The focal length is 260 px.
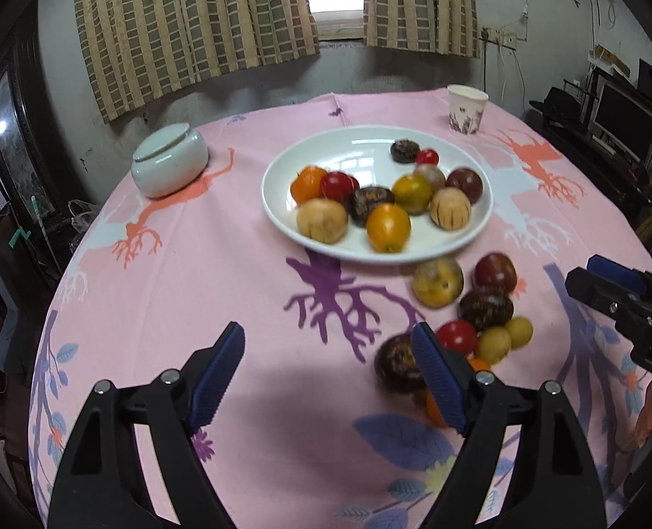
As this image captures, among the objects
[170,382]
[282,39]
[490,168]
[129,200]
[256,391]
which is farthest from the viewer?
[282,39]

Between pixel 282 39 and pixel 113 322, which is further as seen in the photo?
pixel 282 39

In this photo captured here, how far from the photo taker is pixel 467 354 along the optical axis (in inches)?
6.05

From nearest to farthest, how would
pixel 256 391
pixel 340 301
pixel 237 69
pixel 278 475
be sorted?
1. pixel 278 475
2. pixel 256 391
3. pixel 340 301
4. pixel 237 69

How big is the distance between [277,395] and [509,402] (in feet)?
0.495

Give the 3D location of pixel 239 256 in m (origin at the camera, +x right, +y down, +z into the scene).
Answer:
(-0.084, -0.007, 0.244)

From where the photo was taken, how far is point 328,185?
23.0 cm

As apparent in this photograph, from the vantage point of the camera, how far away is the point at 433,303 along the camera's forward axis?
0.183 metres

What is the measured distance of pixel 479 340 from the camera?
15.7 cm

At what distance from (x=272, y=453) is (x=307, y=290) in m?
0.131

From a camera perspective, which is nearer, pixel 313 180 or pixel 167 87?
pixel 313 180

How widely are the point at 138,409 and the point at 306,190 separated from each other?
0.749ft

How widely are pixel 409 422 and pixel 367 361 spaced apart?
54 mm

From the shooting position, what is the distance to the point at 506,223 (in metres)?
0.239

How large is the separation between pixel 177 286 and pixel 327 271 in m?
0.151

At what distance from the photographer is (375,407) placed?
0.154 m

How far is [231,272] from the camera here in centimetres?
23.5

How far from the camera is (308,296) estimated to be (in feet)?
0.682

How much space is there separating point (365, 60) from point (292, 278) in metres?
0.971

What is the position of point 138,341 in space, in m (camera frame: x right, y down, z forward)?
(-0.179, 0.075, 0.194)

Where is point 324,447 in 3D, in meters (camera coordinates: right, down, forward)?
(-0.001, 0.120, 0.140)

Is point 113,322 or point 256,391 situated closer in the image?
point 256,391

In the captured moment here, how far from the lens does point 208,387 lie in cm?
7.3
